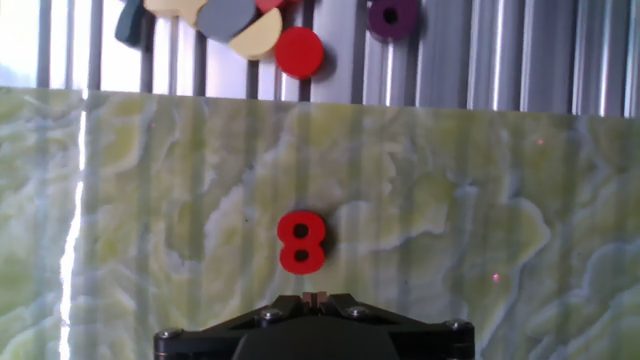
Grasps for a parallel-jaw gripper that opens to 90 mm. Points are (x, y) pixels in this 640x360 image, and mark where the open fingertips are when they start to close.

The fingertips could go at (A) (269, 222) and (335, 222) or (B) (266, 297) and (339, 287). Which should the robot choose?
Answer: A

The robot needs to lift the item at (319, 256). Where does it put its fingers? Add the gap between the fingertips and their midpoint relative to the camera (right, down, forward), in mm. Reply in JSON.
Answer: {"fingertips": [[265, 241], [339, 241]], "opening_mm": 54, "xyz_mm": [-15, 47, 326]}

